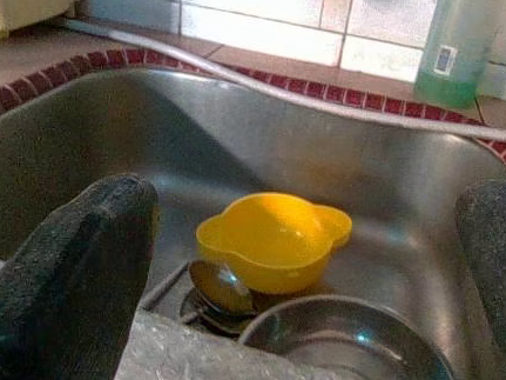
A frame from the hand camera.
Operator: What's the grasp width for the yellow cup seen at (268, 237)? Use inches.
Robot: 4 inches
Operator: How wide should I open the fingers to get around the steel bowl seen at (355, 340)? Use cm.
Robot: 6 centimeters
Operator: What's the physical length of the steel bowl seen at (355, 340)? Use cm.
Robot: 15 centimeters
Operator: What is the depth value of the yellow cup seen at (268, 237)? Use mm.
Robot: 442 millimeters
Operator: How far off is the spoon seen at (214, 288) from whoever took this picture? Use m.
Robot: 0.42 meters
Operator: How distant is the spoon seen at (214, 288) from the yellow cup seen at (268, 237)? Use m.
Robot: 0.07 meters
